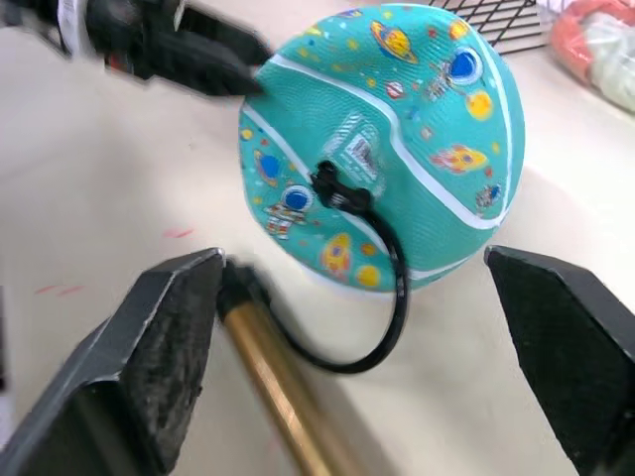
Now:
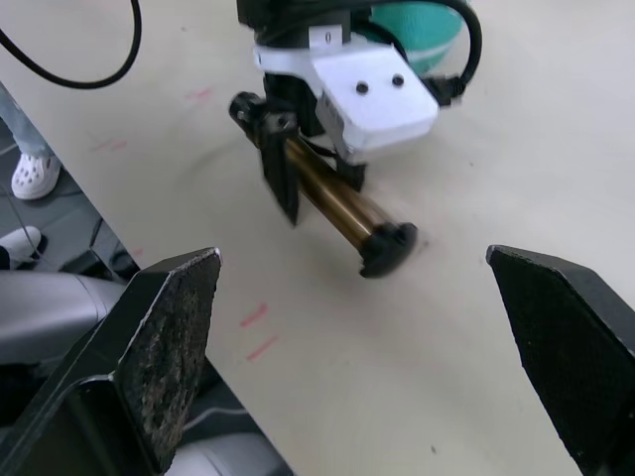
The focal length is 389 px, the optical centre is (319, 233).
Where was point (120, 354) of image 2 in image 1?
on the gripper
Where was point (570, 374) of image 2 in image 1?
on the gripper
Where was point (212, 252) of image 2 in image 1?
on the gripper
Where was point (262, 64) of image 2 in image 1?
hidden
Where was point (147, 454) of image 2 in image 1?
on the gripper
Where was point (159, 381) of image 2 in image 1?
on the gripper
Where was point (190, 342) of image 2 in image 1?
on the gripper
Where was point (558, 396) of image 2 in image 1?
on the gripper
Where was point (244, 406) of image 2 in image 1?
out of view
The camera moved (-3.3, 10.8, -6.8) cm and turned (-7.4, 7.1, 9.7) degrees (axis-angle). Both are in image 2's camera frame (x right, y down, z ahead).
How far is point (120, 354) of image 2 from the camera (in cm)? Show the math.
Match in image 1: it moves with the camera, so can't triangulate
Depth ≈ 5.6 cm
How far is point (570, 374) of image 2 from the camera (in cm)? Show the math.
Match in image 1: it moves with the camera, so can't triangulate
Depth ≈ 7.0 cm
